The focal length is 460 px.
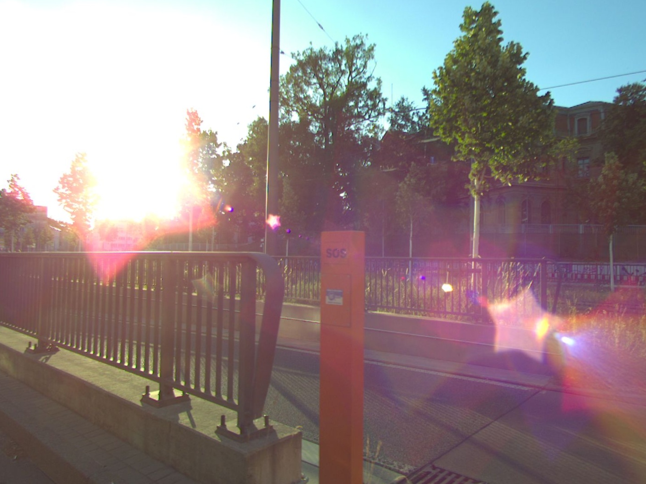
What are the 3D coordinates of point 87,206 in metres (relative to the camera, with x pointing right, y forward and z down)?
(-11.07, 21.62, -1.63)

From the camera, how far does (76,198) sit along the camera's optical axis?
21.4 m

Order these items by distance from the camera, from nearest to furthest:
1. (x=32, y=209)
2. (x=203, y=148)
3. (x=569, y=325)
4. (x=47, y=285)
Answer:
1. (x=47, y=285)
2. (x=569, y=325)
3. (x=203, y=148)
4. (x=32, y=209)

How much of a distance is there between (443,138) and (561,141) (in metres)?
2.14

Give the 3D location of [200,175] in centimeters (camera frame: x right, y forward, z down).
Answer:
(-407, 1531, -213)

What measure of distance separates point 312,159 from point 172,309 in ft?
106

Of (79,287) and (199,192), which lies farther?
(199,192)

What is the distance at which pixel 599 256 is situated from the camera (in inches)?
1303

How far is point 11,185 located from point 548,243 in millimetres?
37929

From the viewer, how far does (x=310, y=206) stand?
45.8 m

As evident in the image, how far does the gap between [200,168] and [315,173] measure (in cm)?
2815

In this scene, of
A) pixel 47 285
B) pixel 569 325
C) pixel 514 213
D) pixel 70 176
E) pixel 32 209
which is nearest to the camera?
pixel 47 285

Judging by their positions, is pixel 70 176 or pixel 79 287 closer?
pixel 79 287

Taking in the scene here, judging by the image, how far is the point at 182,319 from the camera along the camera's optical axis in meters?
12.2

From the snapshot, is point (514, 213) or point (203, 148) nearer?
point (203, 148)

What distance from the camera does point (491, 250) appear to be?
126ft

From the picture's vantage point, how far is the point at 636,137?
4127 cm

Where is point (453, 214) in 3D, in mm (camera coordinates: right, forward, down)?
(12375, 43463, -2545)

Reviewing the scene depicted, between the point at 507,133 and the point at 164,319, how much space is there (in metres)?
9.85

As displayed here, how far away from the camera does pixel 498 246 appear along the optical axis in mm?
38075

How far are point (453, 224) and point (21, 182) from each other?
3479 centimetres

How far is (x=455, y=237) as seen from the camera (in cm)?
3933

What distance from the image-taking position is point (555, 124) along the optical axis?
316 inches
